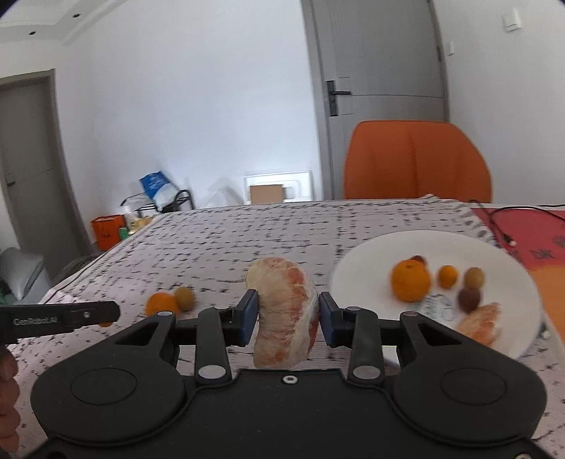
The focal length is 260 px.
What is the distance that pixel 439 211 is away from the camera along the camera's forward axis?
1.345 feet

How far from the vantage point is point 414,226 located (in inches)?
15.01

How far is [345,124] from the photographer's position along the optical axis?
1.536m

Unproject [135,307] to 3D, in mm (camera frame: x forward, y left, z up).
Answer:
(276, 191, -91)

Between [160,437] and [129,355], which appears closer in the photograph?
[160,437]

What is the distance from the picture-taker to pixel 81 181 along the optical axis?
2061 mm

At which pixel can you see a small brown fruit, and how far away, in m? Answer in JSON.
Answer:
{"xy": [185, 298], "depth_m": 0.261}

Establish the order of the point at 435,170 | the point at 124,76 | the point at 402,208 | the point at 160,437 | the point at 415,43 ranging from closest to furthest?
the point at 160,437, the point at 402,208, the point at 435,170, the point at 415,43, the point at 124,76

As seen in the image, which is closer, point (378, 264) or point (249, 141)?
point (378, 264)

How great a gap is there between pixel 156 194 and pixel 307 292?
1.922 metres

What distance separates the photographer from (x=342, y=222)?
1.378 ft

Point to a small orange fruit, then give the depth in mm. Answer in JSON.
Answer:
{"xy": [447, 276], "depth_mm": 232}

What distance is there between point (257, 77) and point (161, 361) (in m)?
1.793

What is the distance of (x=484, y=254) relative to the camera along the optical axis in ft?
0.767

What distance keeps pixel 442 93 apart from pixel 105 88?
2676mm

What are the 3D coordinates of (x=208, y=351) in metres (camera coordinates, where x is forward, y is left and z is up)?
(0.065, 0.023, -0.033)

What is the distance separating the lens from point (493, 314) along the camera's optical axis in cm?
16.6

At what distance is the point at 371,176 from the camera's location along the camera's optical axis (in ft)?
2.240

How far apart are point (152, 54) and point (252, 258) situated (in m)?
2.109
